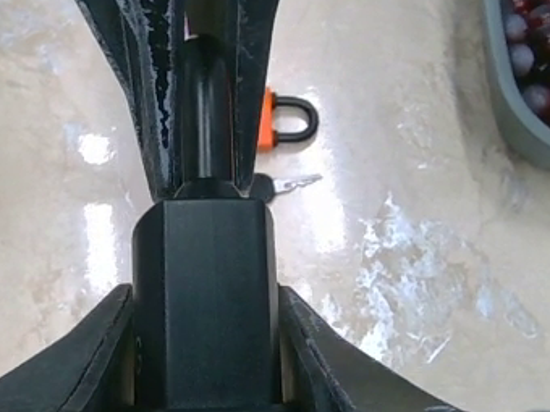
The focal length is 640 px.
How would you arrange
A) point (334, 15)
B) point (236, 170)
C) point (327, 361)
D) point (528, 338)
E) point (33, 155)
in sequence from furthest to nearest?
point (334, 15) > point (33, 155) > point (528, 338) > point (236, 170) > point (327, 361)

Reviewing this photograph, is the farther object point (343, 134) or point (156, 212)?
point (343, 134)

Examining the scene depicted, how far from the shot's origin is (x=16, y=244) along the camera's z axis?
398 millimetres

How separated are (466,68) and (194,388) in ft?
1.255

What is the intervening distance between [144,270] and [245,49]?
1.90 inches

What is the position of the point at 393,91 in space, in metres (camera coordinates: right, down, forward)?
(0.077, -0.075, 0.428)

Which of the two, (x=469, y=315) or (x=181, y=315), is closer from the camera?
(x=181, y=315)

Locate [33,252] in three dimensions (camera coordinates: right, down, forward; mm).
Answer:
(-156, 30, 396)

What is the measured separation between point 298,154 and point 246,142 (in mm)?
281

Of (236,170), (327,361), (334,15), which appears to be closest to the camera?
(327,361)

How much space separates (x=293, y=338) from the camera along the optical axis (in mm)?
114

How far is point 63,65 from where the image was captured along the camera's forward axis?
43.6 cm

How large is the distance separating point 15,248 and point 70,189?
52 mm

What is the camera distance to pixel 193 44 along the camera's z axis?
125 millimetres

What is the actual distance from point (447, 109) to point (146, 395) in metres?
0.362

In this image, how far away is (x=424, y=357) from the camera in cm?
37.7

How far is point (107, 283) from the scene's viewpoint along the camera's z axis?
390 mm

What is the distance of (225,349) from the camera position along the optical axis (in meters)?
0.099

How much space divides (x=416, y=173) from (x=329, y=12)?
0.130m

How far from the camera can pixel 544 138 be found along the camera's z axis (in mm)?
349

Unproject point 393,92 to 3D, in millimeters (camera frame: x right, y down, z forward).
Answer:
(77, -74, 428)

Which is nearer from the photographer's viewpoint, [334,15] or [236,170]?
[236,170]

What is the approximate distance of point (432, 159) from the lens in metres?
0.414
